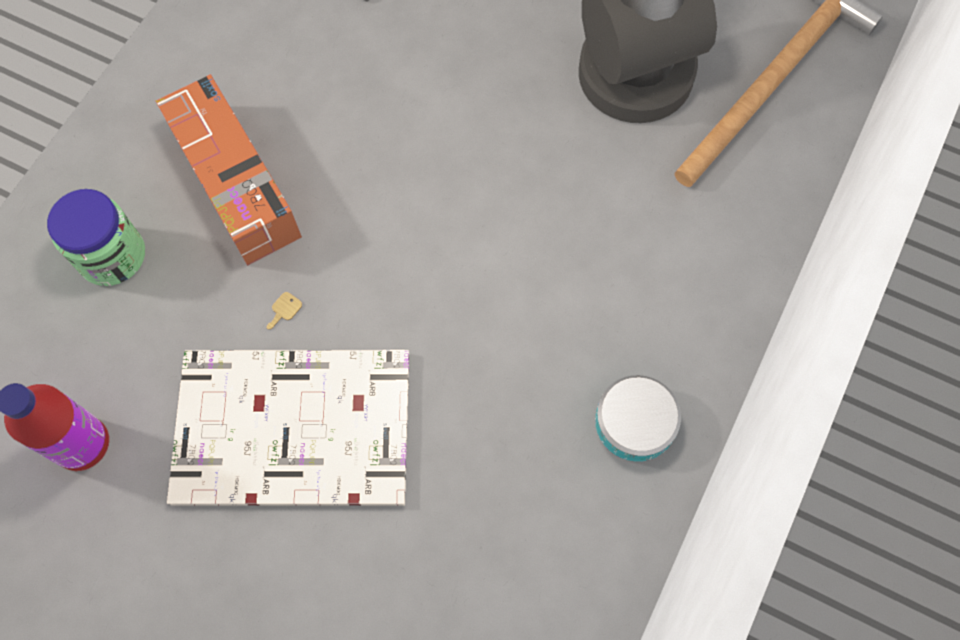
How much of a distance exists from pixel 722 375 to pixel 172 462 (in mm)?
583

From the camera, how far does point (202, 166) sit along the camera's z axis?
109.5cm

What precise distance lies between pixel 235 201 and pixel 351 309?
17.0 cm

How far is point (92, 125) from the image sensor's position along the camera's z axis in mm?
1193

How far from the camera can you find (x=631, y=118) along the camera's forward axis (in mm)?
1173

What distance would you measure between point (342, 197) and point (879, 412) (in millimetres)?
1167

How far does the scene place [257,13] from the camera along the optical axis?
124.9cm

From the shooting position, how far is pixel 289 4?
125.4cm

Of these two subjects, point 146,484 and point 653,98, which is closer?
point 146,484

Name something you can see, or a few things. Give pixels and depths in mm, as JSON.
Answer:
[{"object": "can", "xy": [637, 418], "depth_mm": 1020}, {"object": "bottle", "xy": [53, 425], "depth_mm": 936}]

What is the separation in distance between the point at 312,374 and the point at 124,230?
0.250m

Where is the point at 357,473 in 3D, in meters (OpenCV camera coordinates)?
(-0.125, 0.157, 1.025)

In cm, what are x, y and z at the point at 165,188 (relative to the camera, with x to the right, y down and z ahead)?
(-36.4, -15.2, 116.1)

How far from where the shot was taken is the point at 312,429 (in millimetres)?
1042

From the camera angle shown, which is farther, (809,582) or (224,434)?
(809,582)

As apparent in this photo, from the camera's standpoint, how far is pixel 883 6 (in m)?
1.243

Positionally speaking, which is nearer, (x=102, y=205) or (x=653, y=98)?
(x=102, y=205)

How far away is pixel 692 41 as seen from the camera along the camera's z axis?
1.090m
